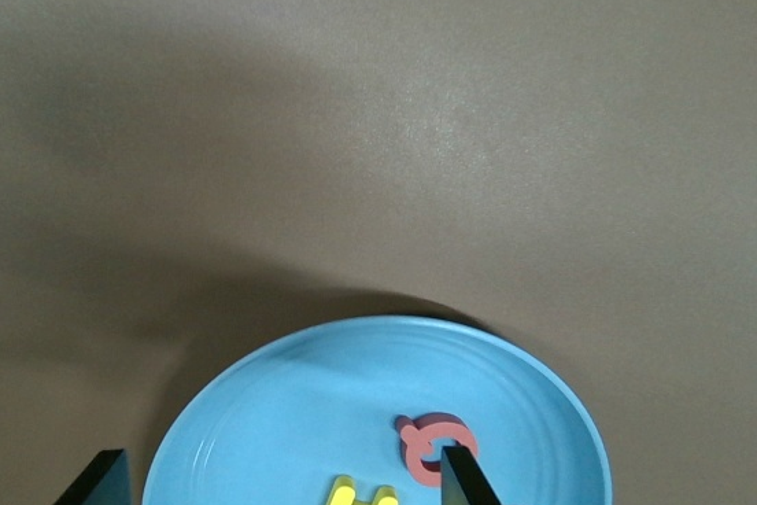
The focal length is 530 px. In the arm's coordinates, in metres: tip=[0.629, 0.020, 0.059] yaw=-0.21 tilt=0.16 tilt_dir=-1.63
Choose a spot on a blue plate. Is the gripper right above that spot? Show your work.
Blue plate: at (301, 416)
Going straight down, the gripper lands at: (289, 371)
Error right in the picture ≈ 0.004 m
Error up in the picture ≈ -0.023 m
Picture right, in the arm's axes = (cos(yaw), sin(yaw)) = (cos(-0.21), sin(-0.21)) = (0.978, -0.208)
Picture up, in the arm's axes = (-sin(yaw), cos(yaw)) = (0.208, 0.978)
Move = error right * picture right + error up * picture up = 0.004 * (0.978, -0.208) + (-0.023) * (0.208, 0.978) = (-0.001, -0.023) m
New position = tip + move = (0.629, 0.020) + (-0.001, -0.023) = (0.628, -0.003) m
Length of the move = sqrt((-0.001)^2 + (-0.023)^2) = 0.023 m
Lined up (within 0.02 m)? 0.023 >= 0.02, so no
